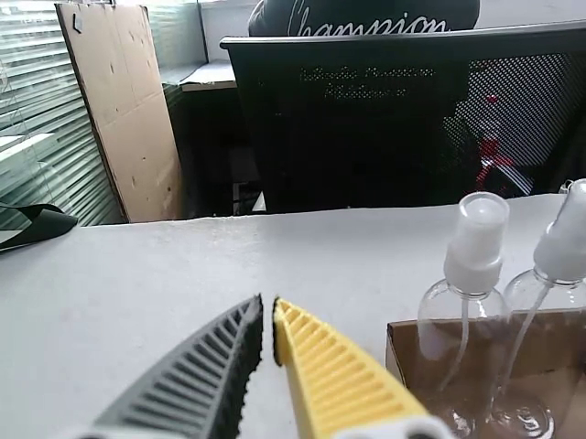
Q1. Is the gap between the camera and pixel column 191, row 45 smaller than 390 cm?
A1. yes

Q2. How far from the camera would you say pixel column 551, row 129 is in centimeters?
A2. around 62.6 cm

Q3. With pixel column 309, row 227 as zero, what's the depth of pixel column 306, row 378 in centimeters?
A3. around -41.7 cm

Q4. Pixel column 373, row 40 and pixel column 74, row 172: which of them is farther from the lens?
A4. pixel column 74, row 172

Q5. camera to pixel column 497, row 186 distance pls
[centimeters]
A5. around 69.5 cm

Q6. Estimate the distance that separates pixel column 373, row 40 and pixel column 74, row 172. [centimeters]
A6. around 101.2 cm

